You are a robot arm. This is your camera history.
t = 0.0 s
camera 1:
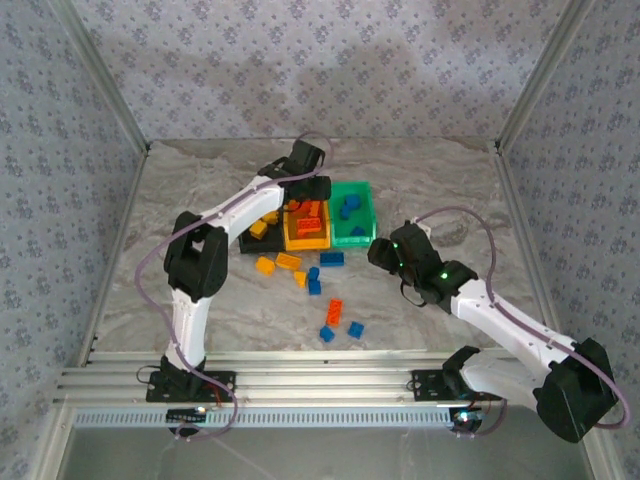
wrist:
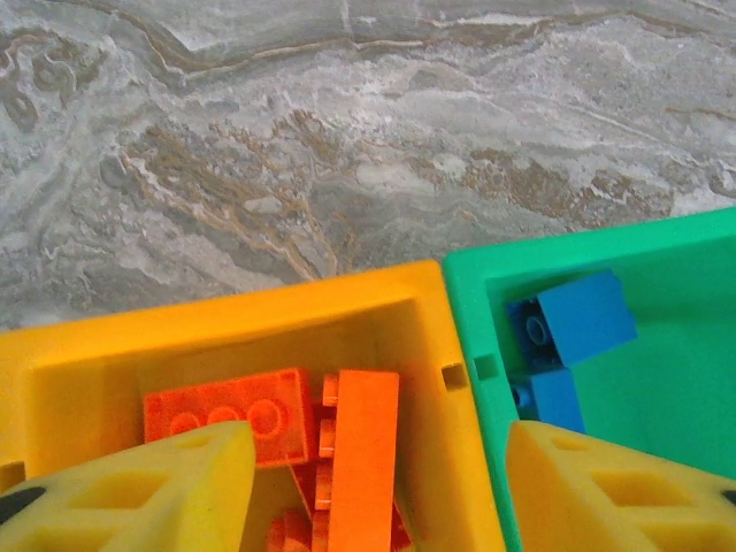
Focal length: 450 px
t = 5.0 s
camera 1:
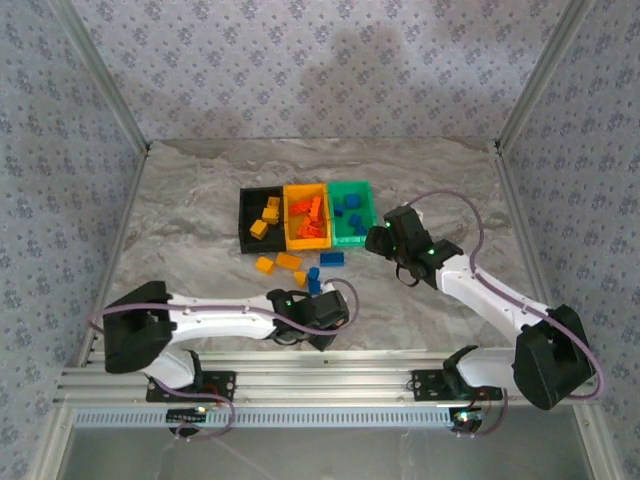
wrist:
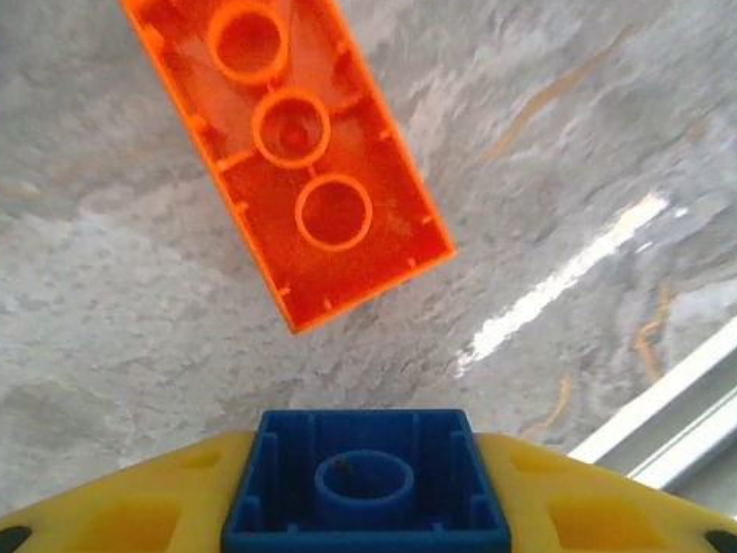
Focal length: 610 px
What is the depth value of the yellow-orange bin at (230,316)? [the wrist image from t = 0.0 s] 12.0 centimeters
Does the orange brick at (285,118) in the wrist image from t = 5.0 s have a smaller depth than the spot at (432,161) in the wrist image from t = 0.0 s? Yes
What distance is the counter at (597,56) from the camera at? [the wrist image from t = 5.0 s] 12.5 centimeters
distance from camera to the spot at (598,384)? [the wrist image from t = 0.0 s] 21.7 centimeters
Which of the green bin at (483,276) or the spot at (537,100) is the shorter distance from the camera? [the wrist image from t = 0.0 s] The green bin at (483,276)
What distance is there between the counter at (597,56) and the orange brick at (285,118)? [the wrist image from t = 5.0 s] 6.8 centimeters
